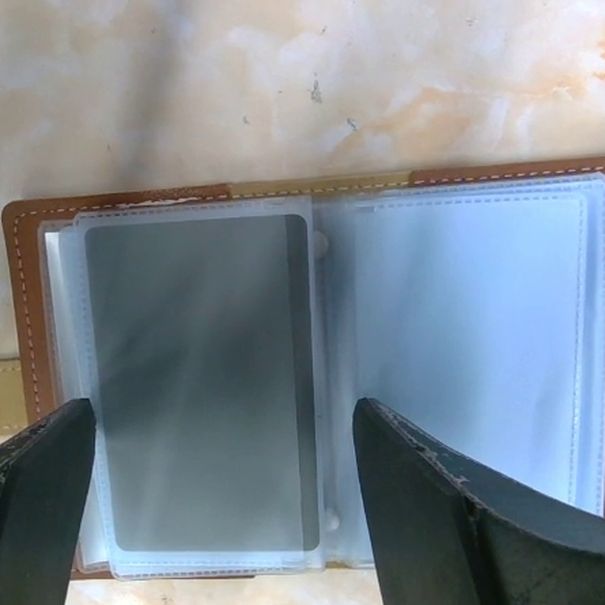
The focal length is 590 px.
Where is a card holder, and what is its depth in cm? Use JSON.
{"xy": [469, 275], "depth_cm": 14.2}
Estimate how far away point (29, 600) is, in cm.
10.0
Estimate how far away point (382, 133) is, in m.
0.14
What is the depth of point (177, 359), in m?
0.15
